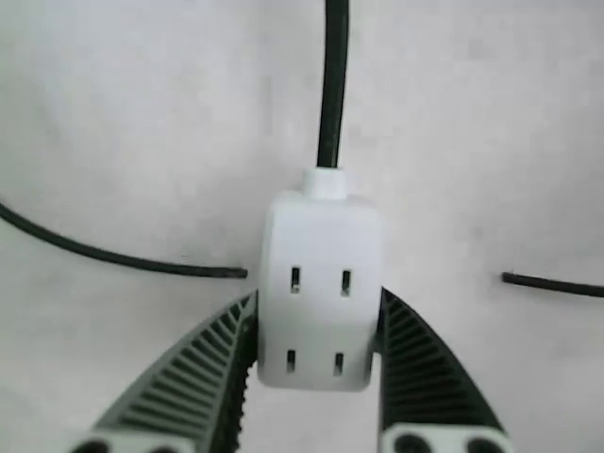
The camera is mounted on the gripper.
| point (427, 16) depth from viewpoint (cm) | 12 |
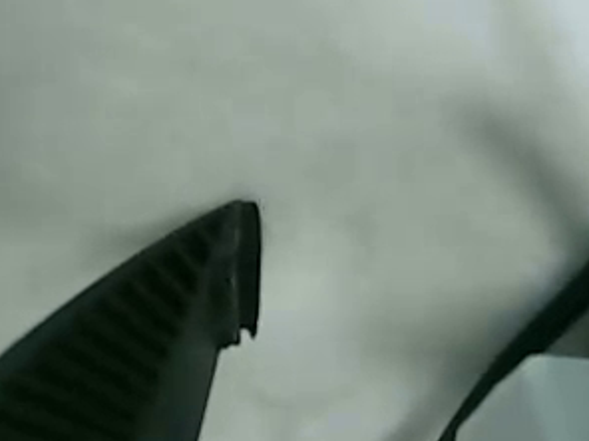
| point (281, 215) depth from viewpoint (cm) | 13 |
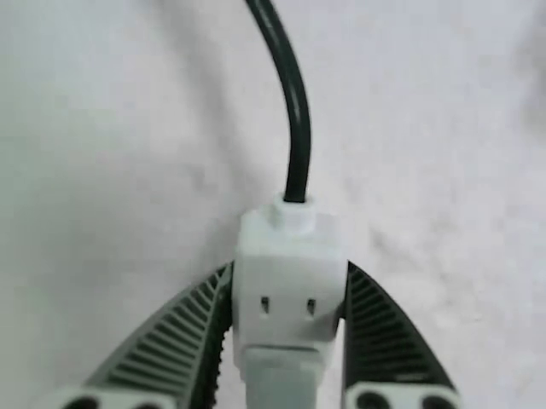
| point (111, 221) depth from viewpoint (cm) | 13 |
